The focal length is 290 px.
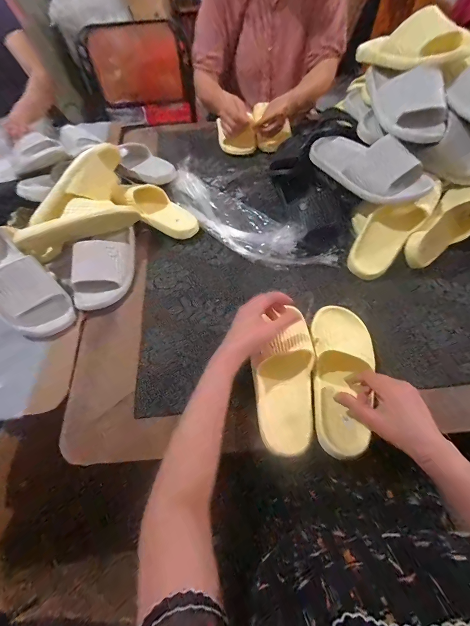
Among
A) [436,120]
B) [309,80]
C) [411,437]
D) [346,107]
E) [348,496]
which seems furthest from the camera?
[309,80]

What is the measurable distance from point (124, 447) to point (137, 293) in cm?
29.9

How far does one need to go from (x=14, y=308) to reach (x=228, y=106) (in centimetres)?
71.5

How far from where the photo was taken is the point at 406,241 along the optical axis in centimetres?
57.7

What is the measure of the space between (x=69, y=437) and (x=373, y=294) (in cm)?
61.1

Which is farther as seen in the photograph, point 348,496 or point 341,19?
point 341,19

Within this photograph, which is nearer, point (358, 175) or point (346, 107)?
point (358, 175)

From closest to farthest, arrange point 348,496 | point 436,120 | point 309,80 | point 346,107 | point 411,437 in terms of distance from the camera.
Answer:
point 411,437 → point 348,496 → point 436,120 → point 346,107 → point 309,80

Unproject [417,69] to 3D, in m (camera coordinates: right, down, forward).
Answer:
(0.350, -0.466, 0.548)

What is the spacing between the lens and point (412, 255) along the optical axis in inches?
22.64

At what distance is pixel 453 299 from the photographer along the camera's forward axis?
57.4 cm

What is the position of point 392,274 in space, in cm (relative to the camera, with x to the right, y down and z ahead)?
(32.1, -7.8, 58.3)

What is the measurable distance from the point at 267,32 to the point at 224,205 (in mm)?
621

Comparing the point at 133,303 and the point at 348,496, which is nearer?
the point at 348,496

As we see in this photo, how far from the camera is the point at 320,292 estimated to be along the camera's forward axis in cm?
59.2

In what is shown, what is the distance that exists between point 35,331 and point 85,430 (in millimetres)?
220

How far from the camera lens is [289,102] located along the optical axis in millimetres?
793

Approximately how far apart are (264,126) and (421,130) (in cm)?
39.8

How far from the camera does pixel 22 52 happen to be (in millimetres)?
884

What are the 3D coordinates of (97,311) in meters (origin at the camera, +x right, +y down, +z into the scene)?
(-0.278, -0.003, 0.579)

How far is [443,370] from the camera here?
1.661 feet

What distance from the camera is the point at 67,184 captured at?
583 mm

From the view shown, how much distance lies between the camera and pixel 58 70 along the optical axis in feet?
5.904
